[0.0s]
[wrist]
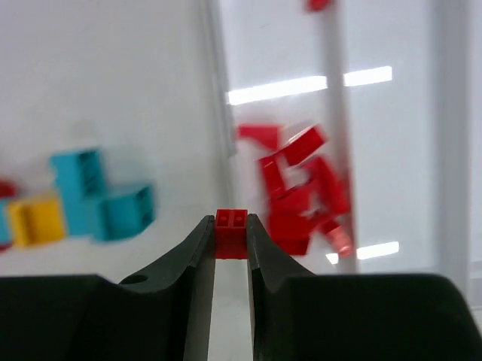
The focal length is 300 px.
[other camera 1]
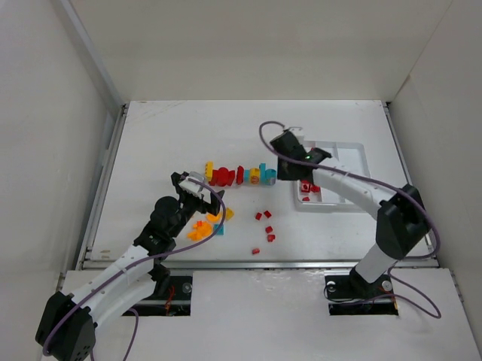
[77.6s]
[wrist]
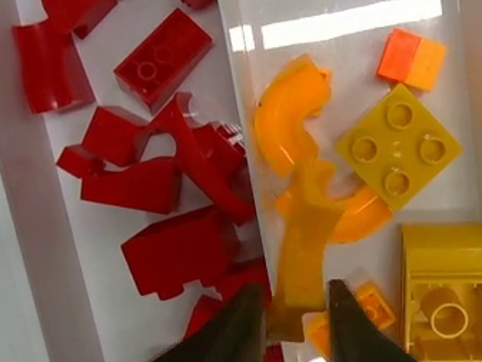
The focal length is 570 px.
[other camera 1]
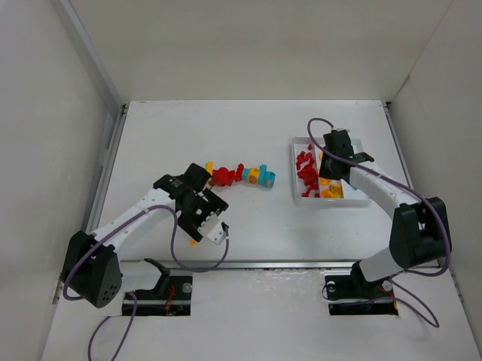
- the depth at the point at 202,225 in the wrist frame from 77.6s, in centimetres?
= 18.8
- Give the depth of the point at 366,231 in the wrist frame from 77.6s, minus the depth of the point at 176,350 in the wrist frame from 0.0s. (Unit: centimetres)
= 13.8
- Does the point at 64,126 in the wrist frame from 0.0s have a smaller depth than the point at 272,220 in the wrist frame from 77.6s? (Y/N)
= N
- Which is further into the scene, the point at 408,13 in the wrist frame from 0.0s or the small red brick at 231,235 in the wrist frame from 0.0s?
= point at 408,13 in the wrist frame from 0.0s
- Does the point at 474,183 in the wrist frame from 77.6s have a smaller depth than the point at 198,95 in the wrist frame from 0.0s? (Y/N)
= Y
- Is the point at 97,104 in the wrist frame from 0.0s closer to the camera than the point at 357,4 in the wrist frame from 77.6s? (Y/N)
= N
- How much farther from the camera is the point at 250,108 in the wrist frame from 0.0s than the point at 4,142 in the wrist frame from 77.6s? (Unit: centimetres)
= 3.5
